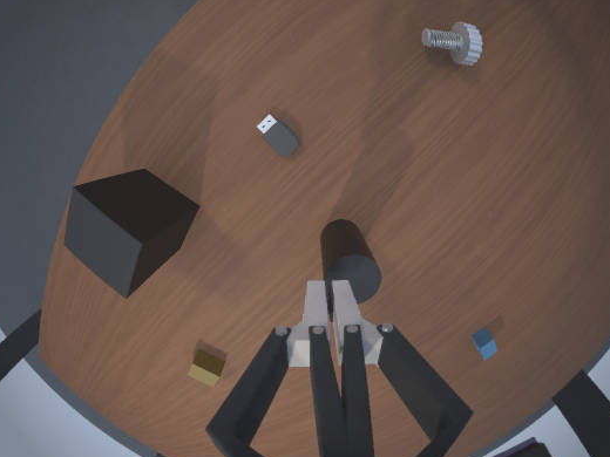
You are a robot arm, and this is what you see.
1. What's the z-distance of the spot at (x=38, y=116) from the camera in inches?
Roughly 35.8 inches
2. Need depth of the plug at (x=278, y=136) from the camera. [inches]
Roughly 7.7 inches
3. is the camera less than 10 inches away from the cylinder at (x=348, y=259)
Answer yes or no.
Yes
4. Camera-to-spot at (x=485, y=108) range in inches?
Roughly 7.4 inches
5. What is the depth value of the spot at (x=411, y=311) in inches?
Roughly 10.1 inches
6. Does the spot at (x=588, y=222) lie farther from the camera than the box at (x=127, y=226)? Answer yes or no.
Yes
